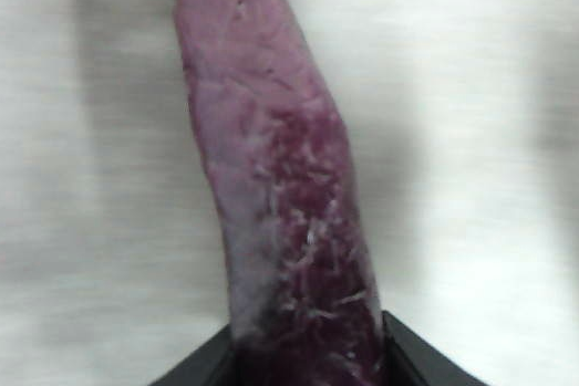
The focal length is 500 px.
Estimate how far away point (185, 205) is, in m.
0.146
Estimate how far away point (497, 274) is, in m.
0.169
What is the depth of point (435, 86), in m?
0.159
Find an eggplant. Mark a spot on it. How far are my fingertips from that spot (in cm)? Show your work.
Where the fingertips would meet: pixel (314, 328), depth ≈ 13.3 cm
Eggplant: pixel (290, 239), depth ≈ 10.2 cm
Ahead = object depth − fingertip depth = 10.2 − 13.3 = -3.1 cm
Right of the fingertips ≈ -0.5 cm
Down from the fingertips ≈ -2.4 cm
Total distance = √(ahead² + right² + down²) = √((-3.1)² + (-0.5)² + (-2.4)²) = 4.0 cm
